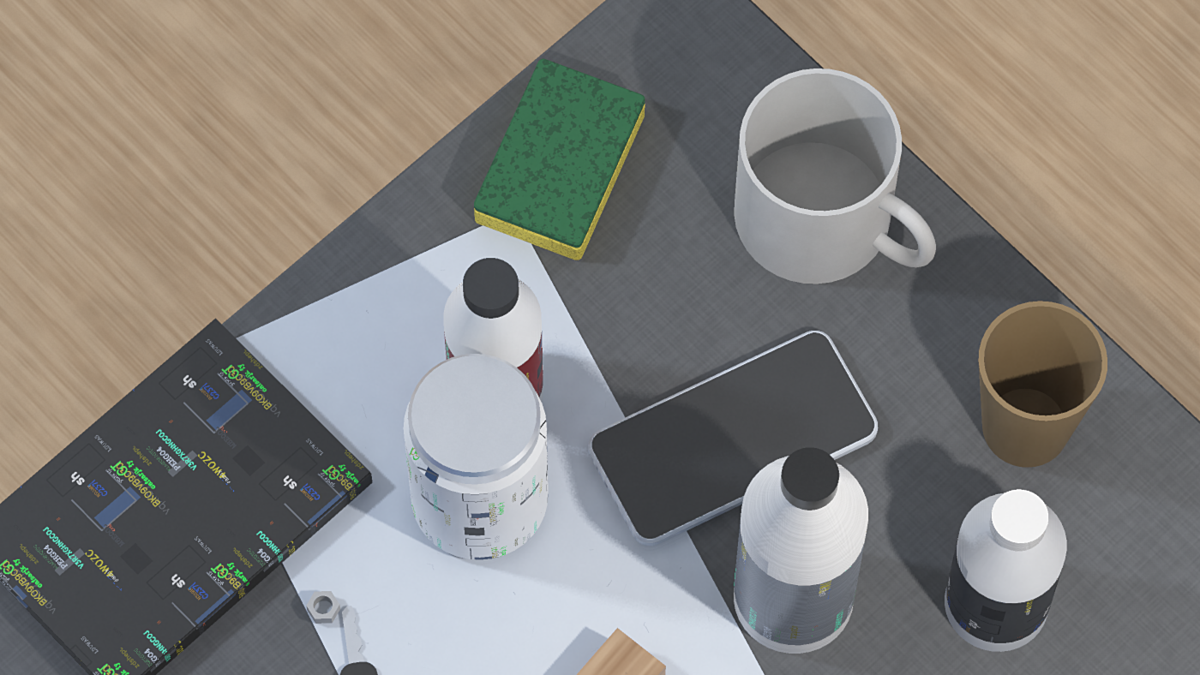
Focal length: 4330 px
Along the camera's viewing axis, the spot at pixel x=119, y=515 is 2.41 m out.
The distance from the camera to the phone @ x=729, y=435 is 2.44 m.
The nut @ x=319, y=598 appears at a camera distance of 2.41 m.
